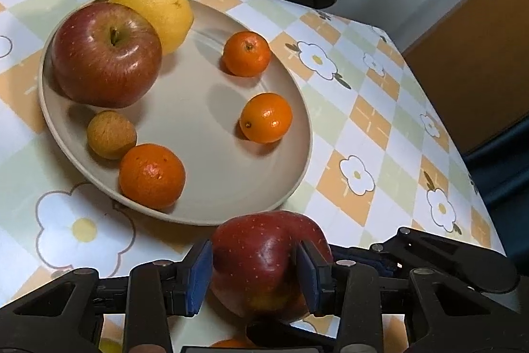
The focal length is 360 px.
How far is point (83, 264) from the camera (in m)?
0.166
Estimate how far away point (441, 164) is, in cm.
42.4
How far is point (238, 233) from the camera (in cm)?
15.4
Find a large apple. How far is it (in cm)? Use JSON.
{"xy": [107, 57], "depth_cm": 17.1}
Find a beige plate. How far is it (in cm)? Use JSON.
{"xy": [212, 203], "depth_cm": 21.7}
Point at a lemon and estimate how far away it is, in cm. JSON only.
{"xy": [159, 9], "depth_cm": 21.1}
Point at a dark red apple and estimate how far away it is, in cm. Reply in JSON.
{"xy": [267, 261], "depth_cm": 14.5}
